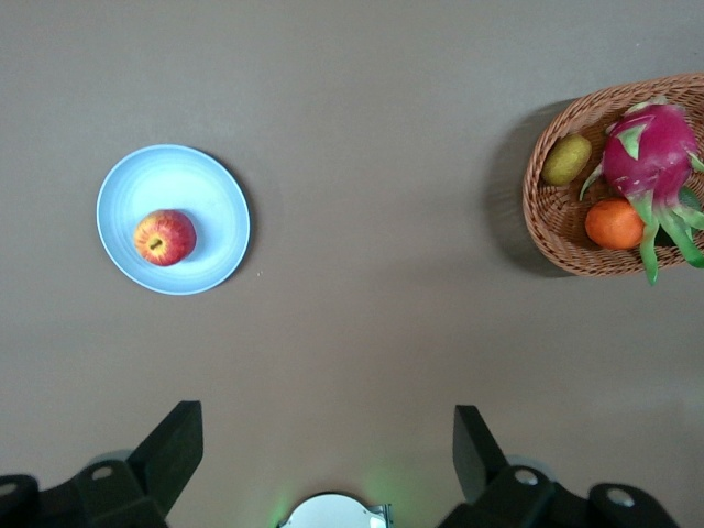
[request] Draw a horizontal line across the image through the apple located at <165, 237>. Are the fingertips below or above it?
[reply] Below
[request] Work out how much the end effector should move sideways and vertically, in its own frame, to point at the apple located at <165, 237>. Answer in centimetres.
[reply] 22.6 centimetres to the left and 6.9 centimetres up
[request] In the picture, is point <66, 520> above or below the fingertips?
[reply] Below
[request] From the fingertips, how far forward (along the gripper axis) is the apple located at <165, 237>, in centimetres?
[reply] About 36.9 centimetres
